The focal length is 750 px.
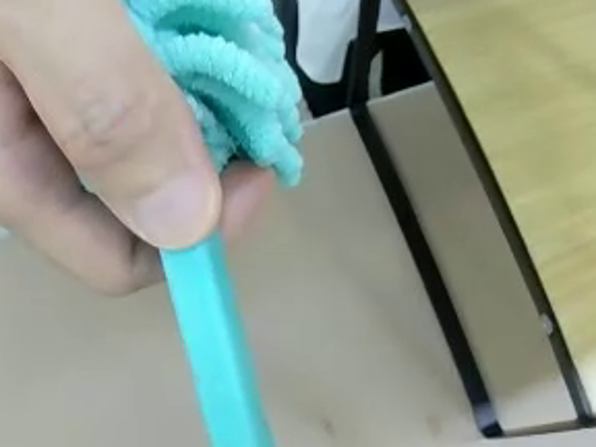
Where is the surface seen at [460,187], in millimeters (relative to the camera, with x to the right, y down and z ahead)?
(95, -23, 437)

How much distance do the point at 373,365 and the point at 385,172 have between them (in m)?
0.111

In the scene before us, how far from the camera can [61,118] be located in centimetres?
11.7

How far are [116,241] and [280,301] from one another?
0.272 meters

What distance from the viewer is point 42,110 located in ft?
0.390

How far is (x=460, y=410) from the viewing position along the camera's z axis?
0.397m

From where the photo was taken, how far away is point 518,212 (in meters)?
0.262

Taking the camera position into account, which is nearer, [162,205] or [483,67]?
[162,205]

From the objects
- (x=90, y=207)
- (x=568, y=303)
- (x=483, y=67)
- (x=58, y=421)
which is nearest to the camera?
(x=90, y=207)

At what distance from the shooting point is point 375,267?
0.422 meters

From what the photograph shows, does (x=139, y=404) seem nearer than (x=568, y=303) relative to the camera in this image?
No

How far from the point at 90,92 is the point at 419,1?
20.2cm

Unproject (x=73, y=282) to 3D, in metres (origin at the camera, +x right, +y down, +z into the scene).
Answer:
(-0.130, 0.033, 0.423)

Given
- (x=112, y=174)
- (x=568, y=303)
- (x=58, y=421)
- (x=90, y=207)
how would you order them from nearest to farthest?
1. (x=112, y=174)
2. (x=90, y=207)
3. (x=568, y=303)
4. (x=58, y=421)

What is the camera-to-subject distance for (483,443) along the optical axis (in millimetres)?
392

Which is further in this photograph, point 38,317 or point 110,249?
point 38,317

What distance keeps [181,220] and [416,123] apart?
33.9 centimetres

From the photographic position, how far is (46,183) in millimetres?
138

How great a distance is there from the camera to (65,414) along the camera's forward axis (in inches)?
15.71

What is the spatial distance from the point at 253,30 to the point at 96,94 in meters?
0.042

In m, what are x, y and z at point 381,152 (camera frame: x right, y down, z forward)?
(0.049, -0.042, 0.440)

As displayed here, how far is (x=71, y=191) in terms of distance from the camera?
5.59 inches

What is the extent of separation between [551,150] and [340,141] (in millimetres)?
191
